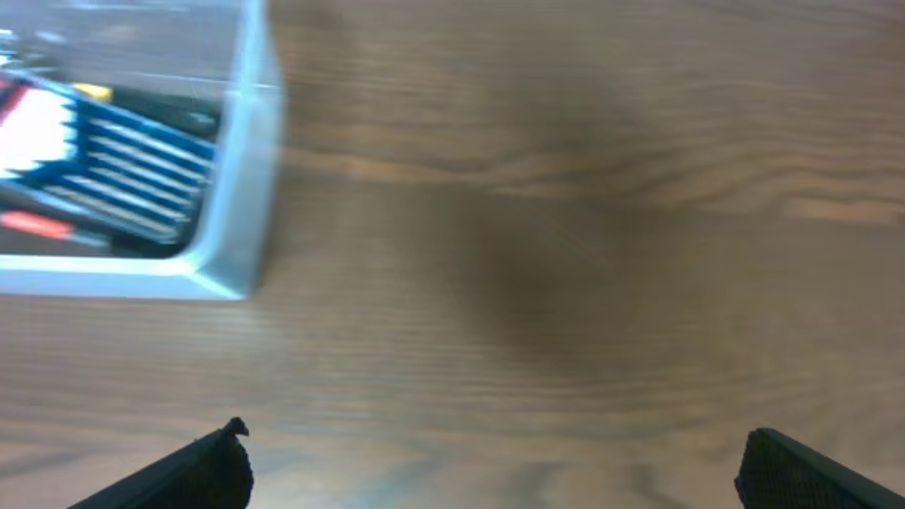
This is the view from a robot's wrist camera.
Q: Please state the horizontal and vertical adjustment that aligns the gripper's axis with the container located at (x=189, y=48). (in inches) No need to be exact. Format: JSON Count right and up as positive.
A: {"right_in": -8, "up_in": 3}
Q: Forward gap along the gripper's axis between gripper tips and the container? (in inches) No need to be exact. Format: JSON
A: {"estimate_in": 12}
